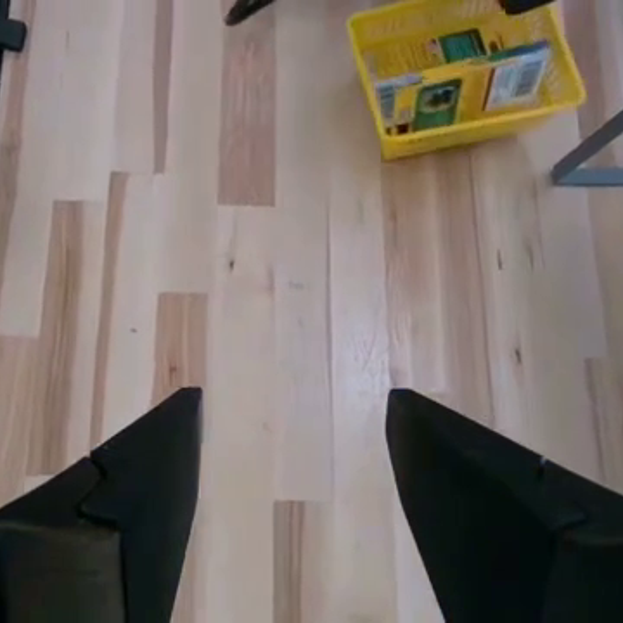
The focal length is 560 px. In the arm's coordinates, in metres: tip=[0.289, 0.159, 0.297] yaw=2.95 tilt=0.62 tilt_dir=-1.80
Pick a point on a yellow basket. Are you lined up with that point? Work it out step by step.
Yellow basket: at (393, 32)
Where the gripper would land, going straight down: (245, 450)
Offset right in the picture ~ 0.119 m
Offset up in the picture ~ 0.333 m
Picture right, in the arm's axes = (cos(yaw), sin(yaw)) = (cos(2.95), sin(2.95)) = (-0.982, 0.190)
Picture up, in the arm's axes = (-sin(yaw), cos(yaw)) = (-0.190, -0.982)
Move = offset right * picture right + offset up * picture up = 0.119 * (-0.982, 0.190) + 0.333 * (-0.190, -0.982) = (-0.180, -0.304) m
Target = tip + move = (0.289, 0.159) + (-0.180, -0.304) = (0.109, -0.145) m
Distance to move = sqrt((-0.180)**2 + (-0.304)**2) = 0.353 m
Lined up (within 0.02 m)? 0.353 >= 0.02, so no
